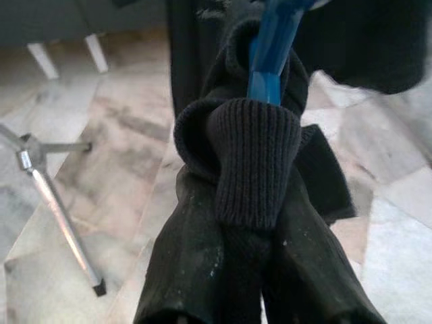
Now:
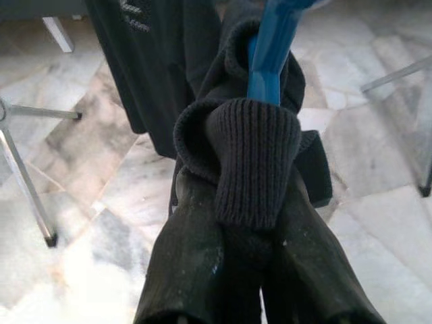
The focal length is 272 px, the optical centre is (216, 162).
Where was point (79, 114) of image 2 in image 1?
[89, 144]
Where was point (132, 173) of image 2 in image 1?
[168, 198]
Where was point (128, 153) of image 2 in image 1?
[157, 178]
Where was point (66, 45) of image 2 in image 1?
[52, 71]
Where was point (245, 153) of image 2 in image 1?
on the gripper
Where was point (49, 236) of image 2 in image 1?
[97, 282]
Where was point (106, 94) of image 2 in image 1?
[113, 119]
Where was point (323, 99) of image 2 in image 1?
[329, 98]
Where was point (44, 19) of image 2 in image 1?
[29, 46]
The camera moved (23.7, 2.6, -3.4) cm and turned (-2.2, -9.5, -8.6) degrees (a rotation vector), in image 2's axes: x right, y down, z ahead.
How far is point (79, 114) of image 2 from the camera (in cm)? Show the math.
Same point in image 1: (89, 144)
Lens distortion: small
With the camera's turn undone = (89, 144) rotated by (2.2, 9.5, 8.6) degrees = (144, 120)
Parallax in x = 144 - 79 = 65 px
Pixels from centre = 144 - 216 = -72 px
Depth = (focal length * move right - pixels from centre * move ahead) / parallax = (272 * 23.7 - (-72) * (-3.4)) / 65 = (6446.4 - 244.8) / 65 = 6201.6 / 65 = 95.4 cm
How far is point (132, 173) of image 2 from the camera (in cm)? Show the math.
Same point in image 1: (168, 198)
Lens distortion: small
With the camera's turn undone = (168, 198) rotated by (2.2, 9.5, 8.6) degrees = (210, 183)
Parallax in x = 210 - 132 = 78 px
Pixels from centre = 210 - 216 = -6 px
Depth = (focal length * move right - pixels from centre * move ahead) / parallax = (272 * 23.7 - (-6) * (-3.4)) / 78 = (6446.4 - 20.4) / 78 = 6426 / 78 = 82.4 cm
